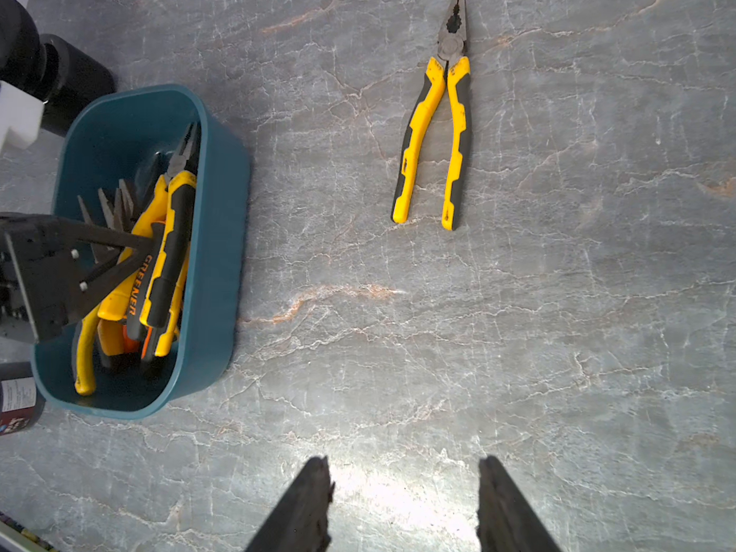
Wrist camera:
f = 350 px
<question>To center the dark teal storage box at pixel (x=131, y=124) on the gripper's axis, what sideways and vertical motion is required? Answer in a sentence.</question>
<answer>That's 25 cm left and 6 cm up.</answer>
<question>How far ahead of your fingertips is the dark teal storage box at pixel (x=131, y=124), counting only the way the gripper faces? Tell me briefly.</question>
<answer>Roughly 29 cm.</answer>
